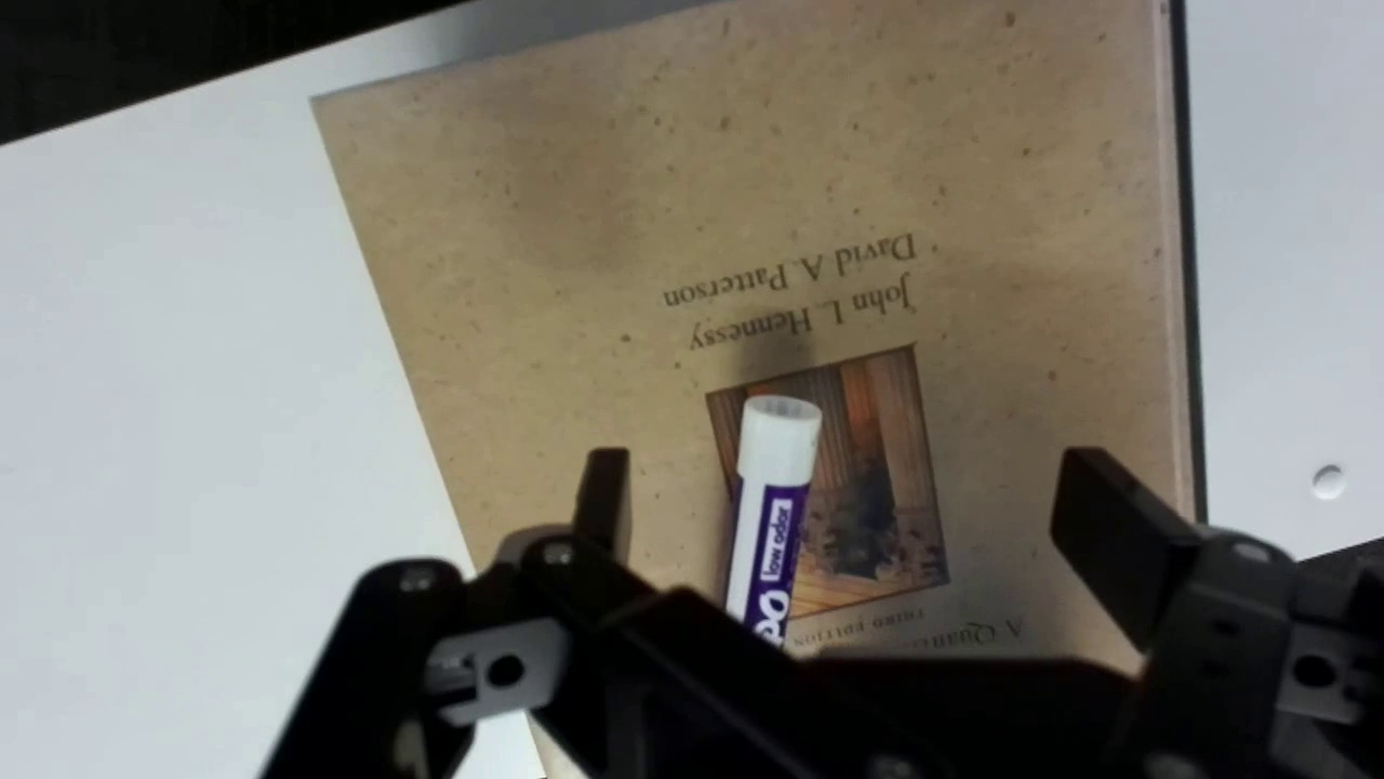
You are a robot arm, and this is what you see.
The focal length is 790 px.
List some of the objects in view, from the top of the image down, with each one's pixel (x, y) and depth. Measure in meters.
tan book: [948, 229]; 0.187 m
white and purple marker: [775, 465]; 0.182 m

